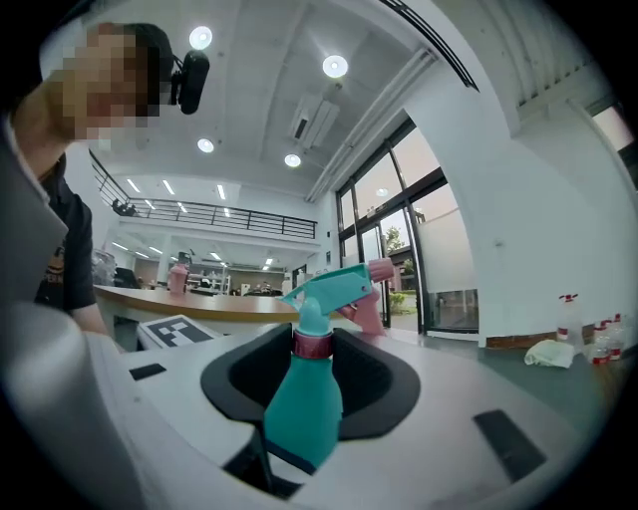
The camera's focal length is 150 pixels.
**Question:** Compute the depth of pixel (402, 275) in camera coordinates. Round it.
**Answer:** approximately 2.8 meters

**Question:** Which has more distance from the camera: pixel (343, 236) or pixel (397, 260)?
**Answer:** pixel (343, 236)

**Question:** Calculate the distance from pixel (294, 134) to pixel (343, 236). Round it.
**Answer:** approximately 3.2 meters

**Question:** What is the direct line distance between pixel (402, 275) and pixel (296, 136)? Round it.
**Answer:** approximately 4.2 meters

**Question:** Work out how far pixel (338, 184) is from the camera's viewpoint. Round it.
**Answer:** approximately 4.7 meters

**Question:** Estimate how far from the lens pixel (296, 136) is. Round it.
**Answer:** approximately 3.4 meters

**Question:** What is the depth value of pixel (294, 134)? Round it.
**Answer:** approximately 3.4 meters

